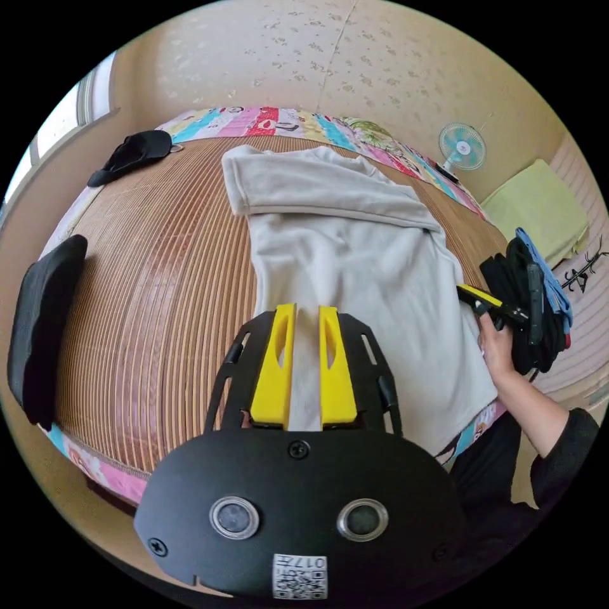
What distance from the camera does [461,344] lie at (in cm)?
24.0

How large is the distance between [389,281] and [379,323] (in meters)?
0.075

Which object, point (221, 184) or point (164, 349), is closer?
point (164, 349)

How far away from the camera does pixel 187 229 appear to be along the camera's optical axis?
22.8 centimetres

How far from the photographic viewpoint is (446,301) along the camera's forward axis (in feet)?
0.884

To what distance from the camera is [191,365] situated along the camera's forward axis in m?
0.159

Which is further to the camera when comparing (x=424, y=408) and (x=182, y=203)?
(x=182, y=203)

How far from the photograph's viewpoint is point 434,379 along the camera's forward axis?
0.205 m

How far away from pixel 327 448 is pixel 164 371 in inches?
7.55

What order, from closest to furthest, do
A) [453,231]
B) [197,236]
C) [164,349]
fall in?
1. [164,349]
2. [197,236]
3. [453,231]

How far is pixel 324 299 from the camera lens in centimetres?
20.6

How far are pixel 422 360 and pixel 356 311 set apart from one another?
0.121 m

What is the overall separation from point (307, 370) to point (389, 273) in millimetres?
192

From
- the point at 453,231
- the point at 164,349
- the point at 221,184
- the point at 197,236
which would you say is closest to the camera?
the point at 164,349

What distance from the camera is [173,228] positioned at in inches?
8.86

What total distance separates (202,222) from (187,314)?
15.9 centimetres

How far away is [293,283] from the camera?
210 mm

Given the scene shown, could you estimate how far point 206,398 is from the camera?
149mm

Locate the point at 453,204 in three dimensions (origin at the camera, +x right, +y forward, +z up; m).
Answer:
(0.713, 0.601, 0.515)

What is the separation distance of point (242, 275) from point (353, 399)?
192 mm

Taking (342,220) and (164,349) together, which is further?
(342,220)

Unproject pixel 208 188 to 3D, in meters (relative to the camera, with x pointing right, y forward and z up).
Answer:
(-0.198, 0.276, 0.244)

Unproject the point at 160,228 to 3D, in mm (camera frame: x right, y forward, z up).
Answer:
(-247, 220, 138)
